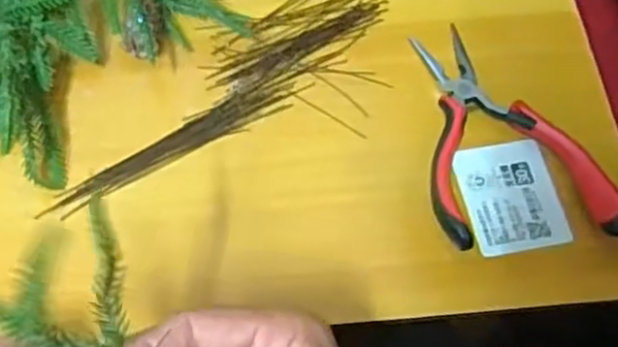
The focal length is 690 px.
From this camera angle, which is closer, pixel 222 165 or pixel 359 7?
pixel 222 165

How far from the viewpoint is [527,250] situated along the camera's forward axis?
367 millimetres

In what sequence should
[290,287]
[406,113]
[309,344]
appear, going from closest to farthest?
[309,344] < [290,287] < [406,113]

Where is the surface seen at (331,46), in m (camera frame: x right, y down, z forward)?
(0.013, -0.075, 0.403)

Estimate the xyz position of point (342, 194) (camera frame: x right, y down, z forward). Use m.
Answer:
(0.017, 0.011, 0.371)

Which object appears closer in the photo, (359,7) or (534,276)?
(534,276)

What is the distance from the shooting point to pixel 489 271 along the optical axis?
1.181ft

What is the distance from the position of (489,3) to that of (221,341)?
26.8 centimetres

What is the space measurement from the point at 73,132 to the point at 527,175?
24.9cm

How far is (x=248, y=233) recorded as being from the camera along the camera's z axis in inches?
14.15

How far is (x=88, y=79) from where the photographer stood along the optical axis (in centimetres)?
38.4

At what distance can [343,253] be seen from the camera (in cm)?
35.9

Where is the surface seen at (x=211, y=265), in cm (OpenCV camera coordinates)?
(-5.0, 4.7, 35.2)

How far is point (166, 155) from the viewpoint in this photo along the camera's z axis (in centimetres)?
36.7

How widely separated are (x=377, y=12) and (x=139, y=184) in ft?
0.576

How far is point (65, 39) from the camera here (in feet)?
1.205

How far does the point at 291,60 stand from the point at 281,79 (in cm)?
1.4

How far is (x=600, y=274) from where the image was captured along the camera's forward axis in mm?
364

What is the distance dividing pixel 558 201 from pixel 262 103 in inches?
6.55

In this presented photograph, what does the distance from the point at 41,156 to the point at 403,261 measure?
198 millimetres

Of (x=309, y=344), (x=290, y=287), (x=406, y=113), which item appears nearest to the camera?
(x=309, y=344)

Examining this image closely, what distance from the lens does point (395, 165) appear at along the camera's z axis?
0.378 m

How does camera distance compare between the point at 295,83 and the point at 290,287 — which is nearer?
the point at 290,287
